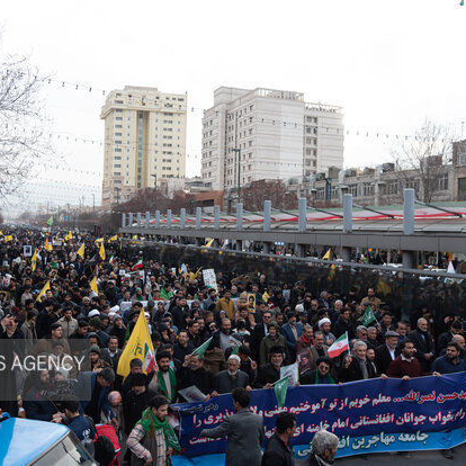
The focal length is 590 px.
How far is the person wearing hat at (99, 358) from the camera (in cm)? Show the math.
Endpoints: (96, 344), (96, 371)
True size ≈ 36.3 cm
Size in pixels = 371 − 344 = 27 px
Distance from the camera = focal length × true size / size in pixels = 590 × 36.3 / 27 = 793.2 cm
